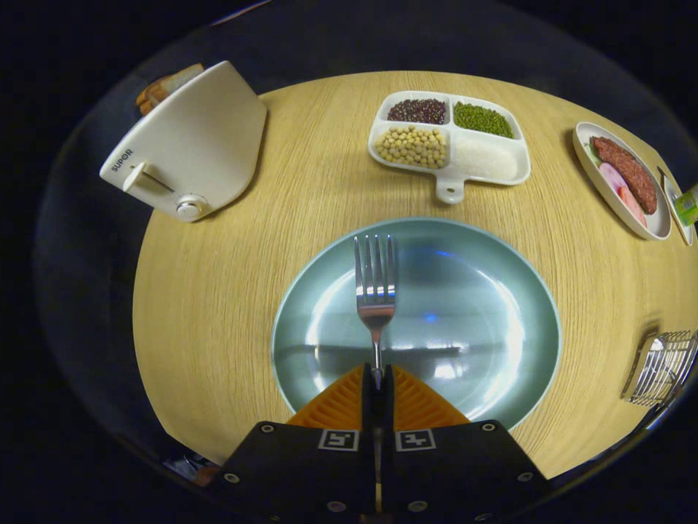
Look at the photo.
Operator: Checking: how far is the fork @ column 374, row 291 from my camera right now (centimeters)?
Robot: About 16.0 centimeters
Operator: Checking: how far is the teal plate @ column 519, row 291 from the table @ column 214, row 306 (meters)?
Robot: About 0.285 meters
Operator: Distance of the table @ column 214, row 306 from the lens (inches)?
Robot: About 8.8 inches
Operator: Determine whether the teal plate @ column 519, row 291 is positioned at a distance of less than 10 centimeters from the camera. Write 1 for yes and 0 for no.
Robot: 0
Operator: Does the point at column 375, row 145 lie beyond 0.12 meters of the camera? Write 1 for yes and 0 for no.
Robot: 1
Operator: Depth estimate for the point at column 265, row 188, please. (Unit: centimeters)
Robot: About 24.8 centimeters
